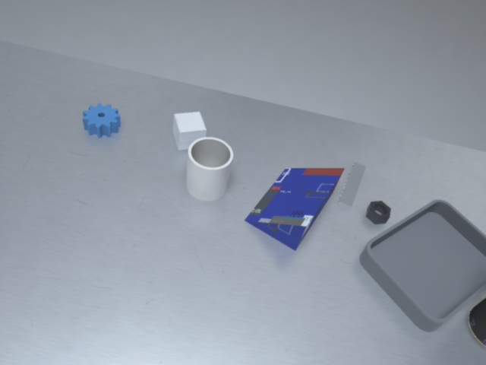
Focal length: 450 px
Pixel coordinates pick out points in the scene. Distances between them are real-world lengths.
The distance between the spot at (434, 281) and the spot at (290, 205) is 184 mm.
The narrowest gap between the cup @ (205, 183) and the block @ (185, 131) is 37 mm.
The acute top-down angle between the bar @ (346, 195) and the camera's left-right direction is 66 deg.
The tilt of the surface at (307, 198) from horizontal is 35 deg.
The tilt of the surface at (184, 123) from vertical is 90 deg.
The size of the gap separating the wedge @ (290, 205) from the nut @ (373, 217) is 47 mm.
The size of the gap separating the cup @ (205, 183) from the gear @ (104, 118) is 116 mm.
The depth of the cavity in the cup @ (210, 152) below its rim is 53 mm.
